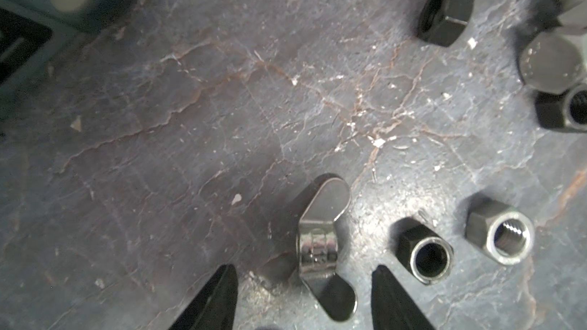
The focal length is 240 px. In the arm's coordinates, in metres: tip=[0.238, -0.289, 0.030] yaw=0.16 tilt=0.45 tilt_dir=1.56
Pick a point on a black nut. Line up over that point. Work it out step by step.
Black nut: at (446, 12)
Going straight down, the gripper lands at: (298, 274)
Error right in the picture ~ 0.057 m
Error up in the picture ~ 0.098 m
Picture right, in the arm's axes = (cos(yaw), sin(yaw)) = (cos(0.16), sin(0.16)) = (0.987, 0.159)
Picture up, in the arm's axes = (-sin(yaw), cos(yaw)) = (-0.159, 0.987)
Move = error right * picture right + error up * picture up = 0.057 * (0.987, 0.159) + 0.098 * (-0.159, 0.987) = (0.041, 0.106) m
New position = tip + move = (0.238, -0.289) + (0.041, 0.106) = (0.279, -0.183) m
Distance to move = sqrt(0.041**2 + 0.106**2) = 0.114 m
Lined up before moving (within 0.02 m)? 0.114 >= 0.02, so no
